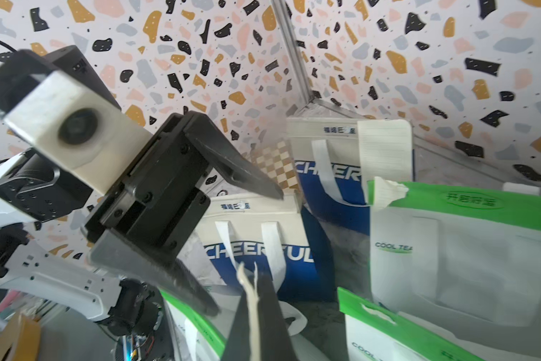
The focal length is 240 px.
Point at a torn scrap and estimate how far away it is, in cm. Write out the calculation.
Location: (385, 192)
Endpoints: (373, 192), (405, 195)
Size in the image = √((405 − 373)² + (195 − 192)²) = 32 px
Physical size ≈ 3.5 cm
Distance = focal length × physical size / size in the image = 240 × 3.5 / 32 = 26.2 cm
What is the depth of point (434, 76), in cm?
50.5
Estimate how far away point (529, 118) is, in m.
0.41
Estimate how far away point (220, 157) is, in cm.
16.0
